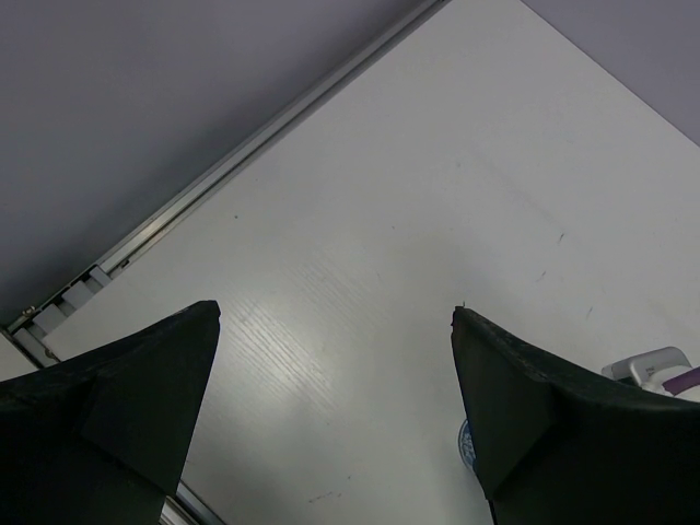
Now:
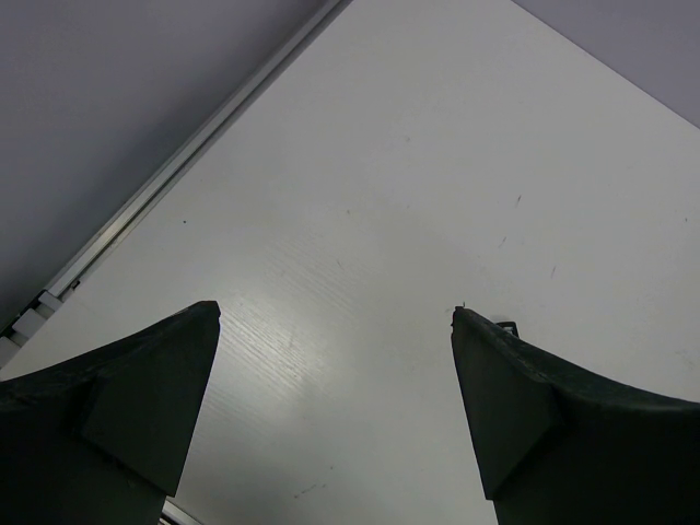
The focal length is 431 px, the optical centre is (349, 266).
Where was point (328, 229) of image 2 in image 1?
[372, 241]
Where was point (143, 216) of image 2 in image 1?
[197, 206]
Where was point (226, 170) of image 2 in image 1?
[281, 172]
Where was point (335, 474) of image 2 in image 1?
[352, 484]
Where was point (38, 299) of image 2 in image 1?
[89, 272]
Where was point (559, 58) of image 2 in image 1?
[614, 103]
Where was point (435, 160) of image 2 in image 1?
[483, 187]
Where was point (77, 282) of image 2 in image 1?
[126, 262]
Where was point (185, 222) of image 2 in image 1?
[235, 218]
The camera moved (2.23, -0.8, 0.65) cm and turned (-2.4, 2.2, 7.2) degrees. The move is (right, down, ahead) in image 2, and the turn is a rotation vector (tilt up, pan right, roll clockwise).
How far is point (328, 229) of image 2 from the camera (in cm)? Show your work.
Same point in image 1: (372, 241)
Lens distortion: small
Corrected for the turn = (372, 241) rotated by (2.4, -2.2, -7.2) degrees = (351, 221)
Shift in x = 351 - 328 = 23 px
Pixels from centre = 351 - 349 = 2 px
Depth = (focal length × move right - pixels from centre × move ahead) / shift = (431 × 2.23 - 2 × 0.65) / 23 = (961.13 - 1.3) / 23 = 959.83 / 23 = 41.7 cm
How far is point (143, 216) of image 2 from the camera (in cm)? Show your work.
Same point in image 1: (197, 206)
Lens distortion: small
Corrected for the turn = (197, 206) rotated by (2.4, -2.2, -7.2) degrees = (170, 208)
Shift in x = 170 - 143 = 27 px
Pixels from centre = 170 - 349 = -179 px
Depth = (focal length × move right - pixels from centre × move ahead) / shift = (431 × 2.23 - (-179) × 0.65) / 27 = (961.13 - (-116.35)) / 27 = 1077.48 / 27 = 39.9 cm
